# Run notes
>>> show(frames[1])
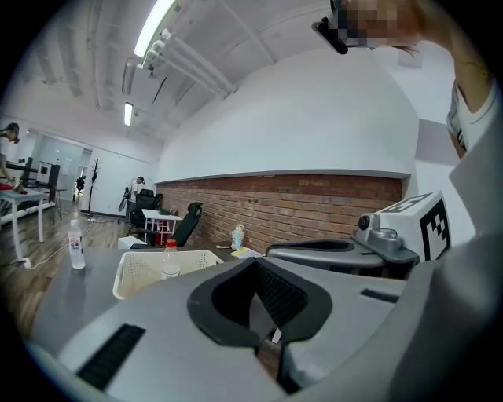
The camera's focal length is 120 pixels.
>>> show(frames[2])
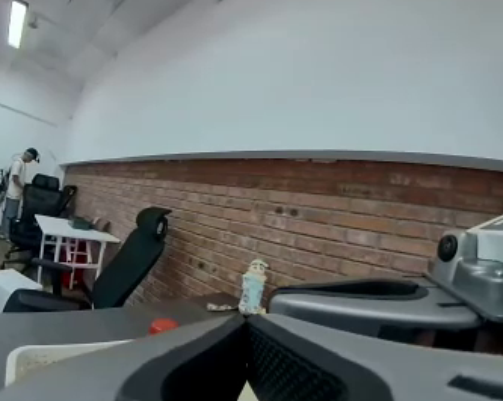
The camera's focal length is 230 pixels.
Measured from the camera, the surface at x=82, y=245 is 2.1 metres away.
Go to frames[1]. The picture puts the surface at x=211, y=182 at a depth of 1.5 metres.
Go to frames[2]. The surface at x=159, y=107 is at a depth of 1.6 metres.
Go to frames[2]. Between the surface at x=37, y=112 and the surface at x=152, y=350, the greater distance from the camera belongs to the surface at x=37, y=112.
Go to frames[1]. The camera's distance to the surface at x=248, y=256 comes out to 0.9 metres.
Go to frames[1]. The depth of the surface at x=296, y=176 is 0.9 metres.
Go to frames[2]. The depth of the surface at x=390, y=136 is 0.7 metres.
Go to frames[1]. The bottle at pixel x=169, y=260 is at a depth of 0.3 metres.
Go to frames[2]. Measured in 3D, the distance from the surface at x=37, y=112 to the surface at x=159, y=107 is 3.6 metres.
